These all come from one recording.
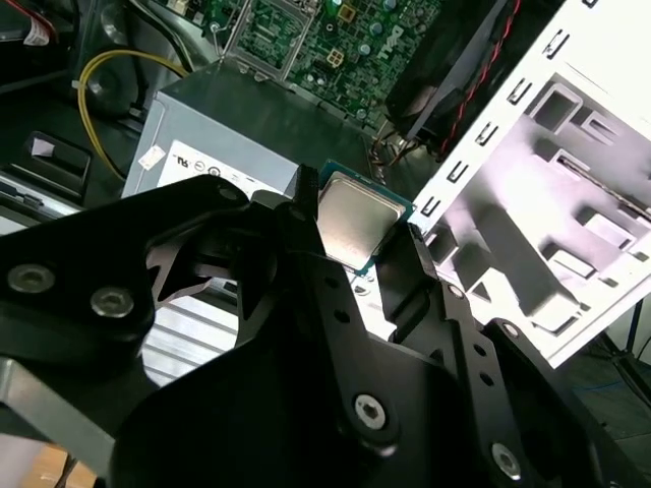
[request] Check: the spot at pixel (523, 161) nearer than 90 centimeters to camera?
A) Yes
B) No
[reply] A) Yes
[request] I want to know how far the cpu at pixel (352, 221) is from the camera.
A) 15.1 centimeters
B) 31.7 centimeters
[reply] A) 15.1 centimeters
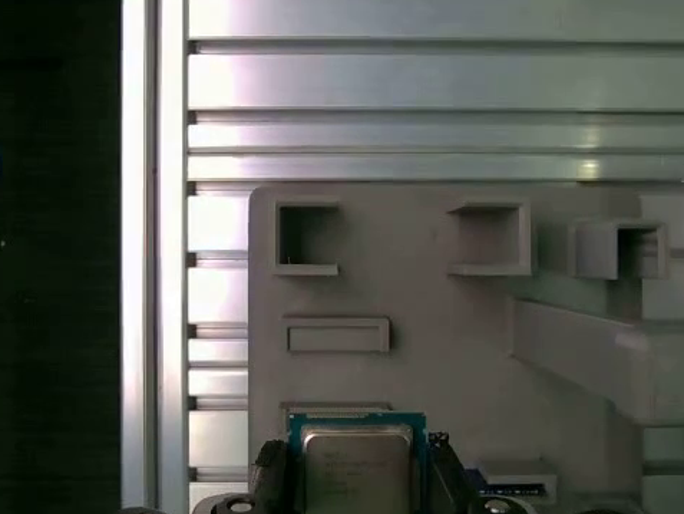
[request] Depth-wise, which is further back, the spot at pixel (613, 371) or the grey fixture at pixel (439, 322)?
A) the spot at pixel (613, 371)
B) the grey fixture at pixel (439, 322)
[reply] B) the grey fixture at pixel (439, 322)
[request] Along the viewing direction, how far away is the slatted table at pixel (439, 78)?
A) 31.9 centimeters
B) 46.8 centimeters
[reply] A) 31.9 centimeters
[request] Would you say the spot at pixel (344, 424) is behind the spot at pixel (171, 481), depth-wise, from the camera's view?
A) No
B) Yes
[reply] A) No
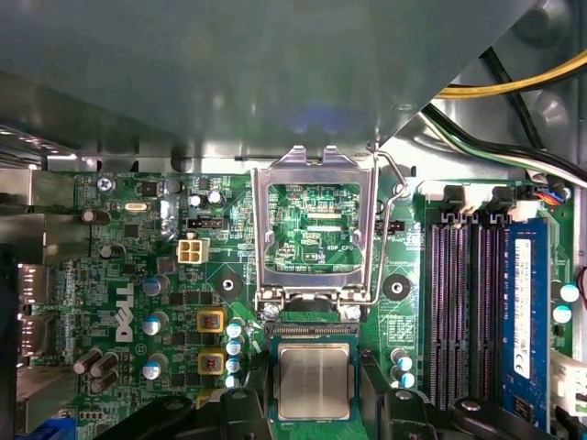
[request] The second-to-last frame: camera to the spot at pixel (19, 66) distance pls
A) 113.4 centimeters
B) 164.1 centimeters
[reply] A) 113.4 centimeters
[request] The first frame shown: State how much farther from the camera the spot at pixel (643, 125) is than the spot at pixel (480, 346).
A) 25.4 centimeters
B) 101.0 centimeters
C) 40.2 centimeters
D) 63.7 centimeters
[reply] A) 25.4 centimeters
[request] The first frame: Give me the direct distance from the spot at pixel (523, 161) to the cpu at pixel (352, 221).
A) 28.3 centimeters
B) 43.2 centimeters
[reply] A) 28.3 centimeters
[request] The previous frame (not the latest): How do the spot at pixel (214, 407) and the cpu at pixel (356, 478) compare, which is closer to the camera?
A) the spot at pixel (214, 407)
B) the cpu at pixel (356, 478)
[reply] B) the cpu at pixel (356, 478)
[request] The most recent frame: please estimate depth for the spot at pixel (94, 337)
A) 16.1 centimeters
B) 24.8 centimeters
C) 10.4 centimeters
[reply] A) 16.1 centimeters
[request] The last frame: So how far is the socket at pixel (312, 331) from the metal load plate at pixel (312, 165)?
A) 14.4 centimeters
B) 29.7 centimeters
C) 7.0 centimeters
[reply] C) 7.0 centimeters
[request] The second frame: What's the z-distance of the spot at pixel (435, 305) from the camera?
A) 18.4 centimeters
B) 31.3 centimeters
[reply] B) 31.3 centimeters
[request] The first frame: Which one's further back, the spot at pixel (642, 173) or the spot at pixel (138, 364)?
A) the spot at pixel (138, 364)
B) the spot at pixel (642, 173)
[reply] B) the spot at pixel (642, 173)
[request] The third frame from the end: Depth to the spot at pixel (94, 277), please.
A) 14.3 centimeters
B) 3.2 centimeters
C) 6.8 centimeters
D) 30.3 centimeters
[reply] C) 6.8 centimeters
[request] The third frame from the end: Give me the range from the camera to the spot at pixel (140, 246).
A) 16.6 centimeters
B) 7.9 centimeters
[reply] B) 7.9 centimeters
